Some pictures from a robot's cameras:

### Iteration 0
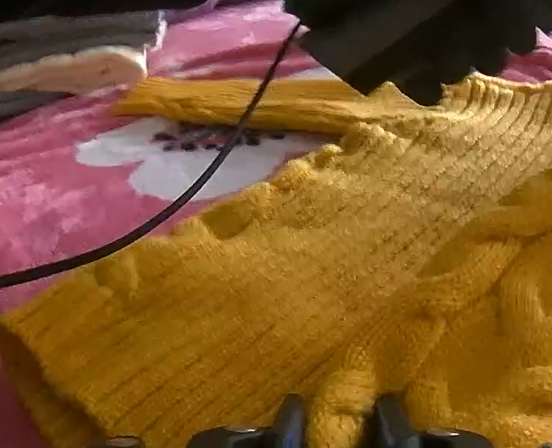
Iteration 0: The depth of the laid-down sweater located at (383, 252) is 22.0 centimeters.

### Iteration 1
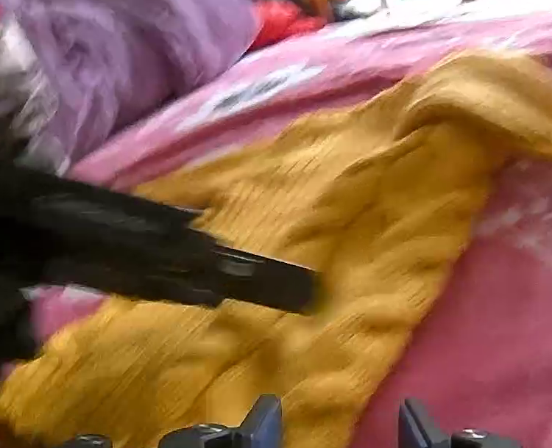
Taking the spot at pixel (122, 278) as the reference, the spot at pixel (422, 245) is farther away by 7.6 centimeters.
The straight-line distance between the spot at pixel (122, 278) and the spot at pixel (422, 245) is 13.5 centimeters.
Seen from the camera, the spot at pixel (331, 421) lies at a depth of 17.7 centimeters.
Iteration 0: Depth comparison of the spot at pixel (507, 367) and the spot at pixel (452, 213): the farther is the spot at pixel (452, 213).
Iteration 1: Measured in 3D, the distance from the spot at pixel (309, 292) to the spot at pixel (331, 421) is 4.6 centimeters.
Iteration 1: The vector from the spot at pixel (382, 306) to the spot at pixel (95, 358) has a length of 14.8 centimeters.
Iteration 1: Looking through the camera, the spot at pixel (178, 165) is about 57.3 centimeters away.
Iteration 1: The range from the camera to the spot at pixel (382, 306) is 21.3 centimeters.
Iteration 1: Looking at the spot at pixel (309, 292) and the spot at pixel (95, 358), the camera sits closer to the spot at pixel (309, 292).
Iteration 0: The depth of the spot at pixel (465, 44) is 22.5 centimeters.
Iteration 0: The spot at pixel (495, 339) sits 16.7 centimeters from the camera.
